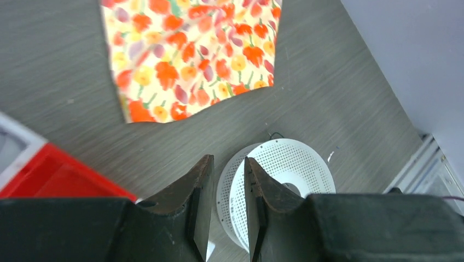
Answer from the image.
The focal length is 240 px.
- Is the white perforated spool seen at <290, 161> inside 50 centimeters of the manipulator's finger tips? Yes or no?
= yes
